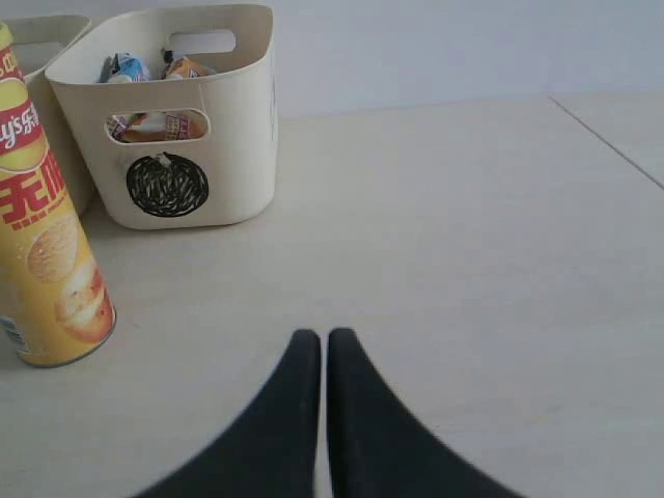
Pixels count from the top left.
Which is nearer to us in this shot, point (489,180) or point (473,229)? Reply in plain English.
Answer:
In the comparison between point (489,180) and point (473,229), the closer to the camera is point (473,229).
Which is nearer to us in this shot, point (274,190) or point (322,44)? Reply in plain English.
Answer:
In the comparison between point (274,190) and point (322,44), the closer to the camera is point (274,190).
Which is nearer to us in this shot, point (454,351) or point (206,477)? Reply in plain English.
Answer:
In the comparison between point (454,351) and point (206,477), the closer to the camera is point (206,477).
So how far away from us is point (524,57) in this picture? Reply in plain English.
Answer:
The scene depth at point (524,57) is 25.8 in.
